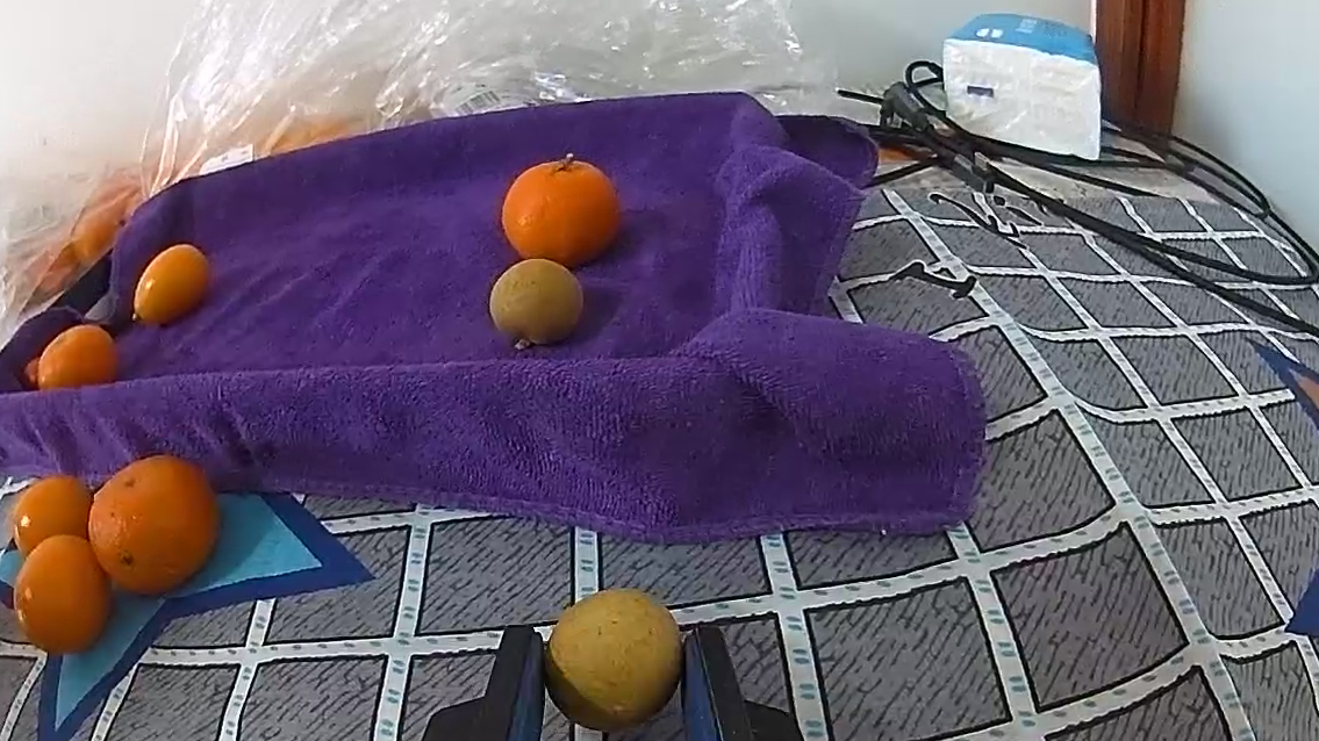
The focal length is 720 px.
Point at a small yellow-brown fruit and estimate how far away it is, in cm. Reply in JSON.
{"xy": [614, 659], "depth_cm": 10.7}
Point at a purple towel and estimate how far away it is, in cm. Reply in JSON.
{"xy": [425, 397], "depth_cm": 16.3}
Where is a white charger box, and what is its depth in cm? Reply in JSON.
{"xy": [1024, 84], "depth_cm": 28.6}
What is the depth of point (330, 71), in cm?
37.8
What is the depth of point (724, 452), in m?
0.152
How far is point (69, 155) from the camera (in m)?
0.430
